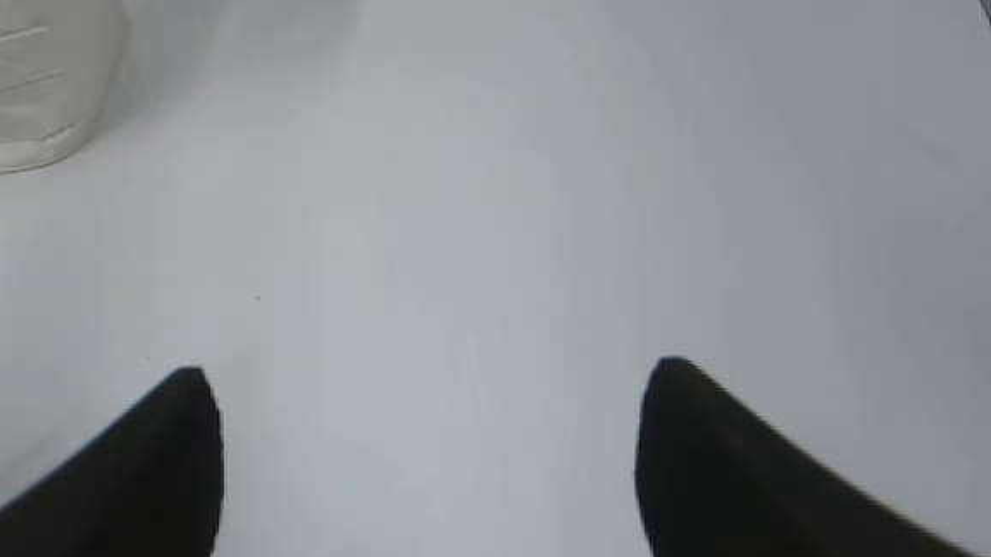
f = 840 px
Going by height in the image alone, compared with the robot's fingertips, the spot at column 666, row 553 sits lower.
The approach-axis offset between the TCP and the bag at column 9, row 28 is 27.7 cm.
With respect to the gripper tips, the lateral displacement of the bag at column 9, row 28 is 17.6 cm left.
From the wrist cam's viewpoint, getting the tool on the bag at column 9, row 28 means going up.
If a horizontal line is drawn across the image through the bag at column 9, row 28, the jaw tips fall below it.
